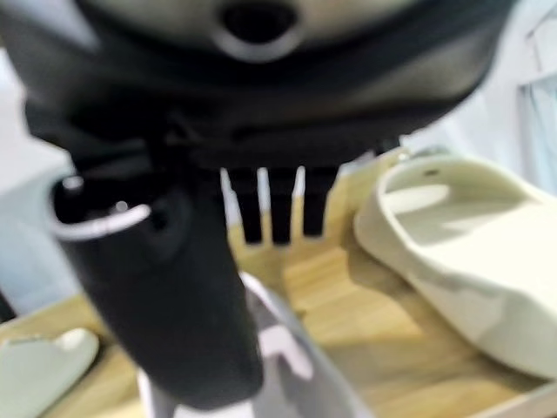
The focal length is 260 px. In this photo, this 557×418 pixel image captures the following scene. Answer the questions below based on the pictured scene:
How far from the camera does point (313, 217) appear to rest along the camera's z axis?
125 millimetres

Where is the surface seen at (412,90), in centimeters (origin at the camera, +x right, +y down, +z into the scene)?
(2.5, -2.4, 4.9)

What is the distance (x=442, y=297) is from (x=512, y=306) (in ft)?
0.07

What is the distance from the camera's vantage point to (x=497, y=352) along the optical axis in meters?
0.09

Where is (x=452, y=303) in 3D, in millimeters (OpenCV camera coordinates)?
(64, 31, 96)

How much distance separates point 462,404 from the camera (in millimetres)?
84

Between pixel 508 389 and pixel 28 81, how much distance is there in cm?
14.5

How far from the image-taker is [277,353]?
13.4 centimetres

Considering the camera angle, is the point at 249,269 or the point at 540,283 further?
the point at 249,269

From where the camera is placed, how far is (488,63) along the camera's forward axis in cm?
4.9

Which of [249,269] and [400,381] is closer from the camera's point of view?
[400,381]

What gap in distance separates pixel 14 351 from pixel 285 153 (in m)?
0.31

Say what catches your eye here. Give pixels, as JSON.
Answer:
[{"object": "cream slipper", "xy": [461, 243]}]

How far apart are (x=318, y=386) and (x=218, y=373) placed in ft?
0.18

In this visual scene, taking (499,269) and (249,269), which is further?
(249,269)

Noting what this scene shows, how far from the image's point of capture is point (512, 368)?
0.09 m

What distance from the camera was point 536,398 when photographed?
0.253ft

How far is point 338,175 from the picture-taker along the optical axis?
0.353 feet
